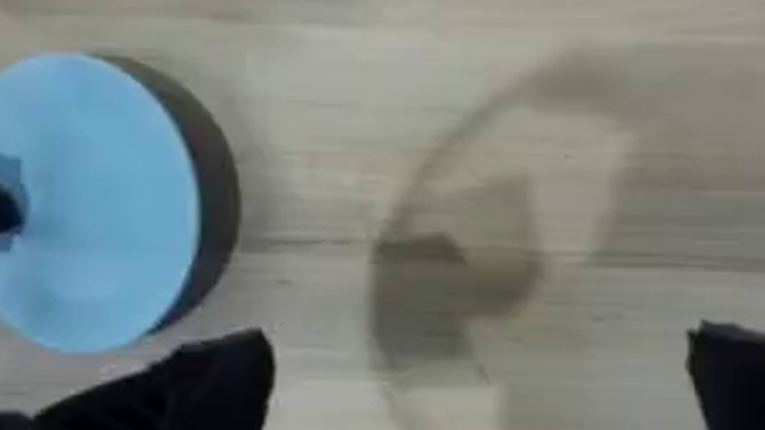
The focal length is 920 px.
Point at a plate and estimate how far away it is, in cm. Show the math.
Position in the image: (89, 197)
Endpoints: (83, 54), (111, 347)
Apparent size = sqrt((111 - 83)**2 + (347 - 54)**2) = 294 px
Actual size ~ 11.1 cm
Depth = focal length * actual size / apparent size = 920 * 11.1 / 294 = 34.7 cm
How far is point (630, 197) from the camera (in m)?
0.362
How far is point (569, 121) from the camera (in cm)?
35.9
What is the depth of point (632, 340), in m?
0.370
